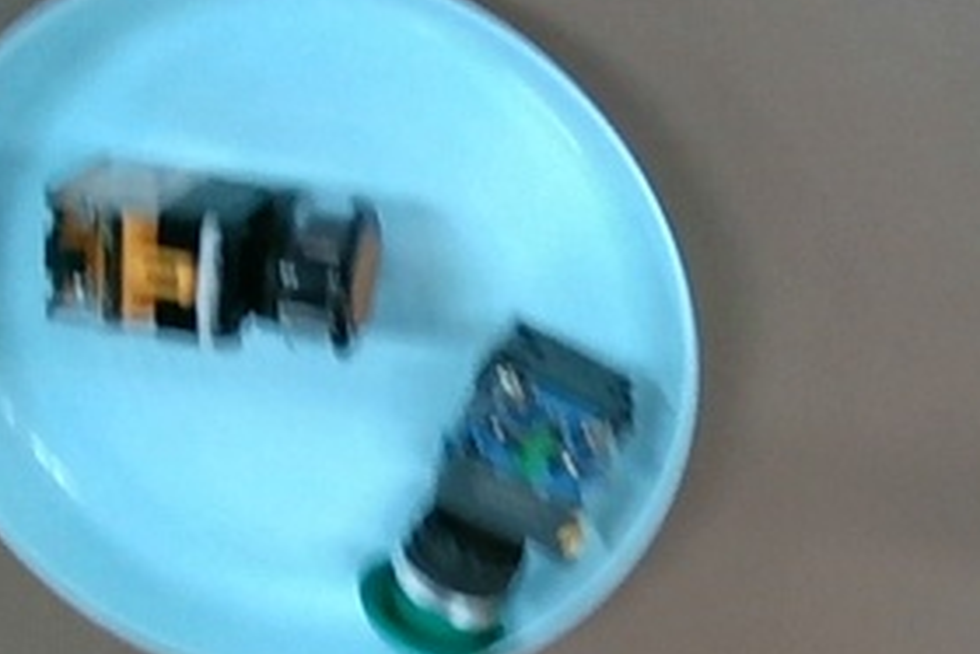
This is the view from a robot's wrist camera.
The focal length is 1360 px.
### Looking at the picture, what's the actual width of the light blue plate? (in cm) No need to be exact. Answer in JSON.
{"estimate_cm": 19}

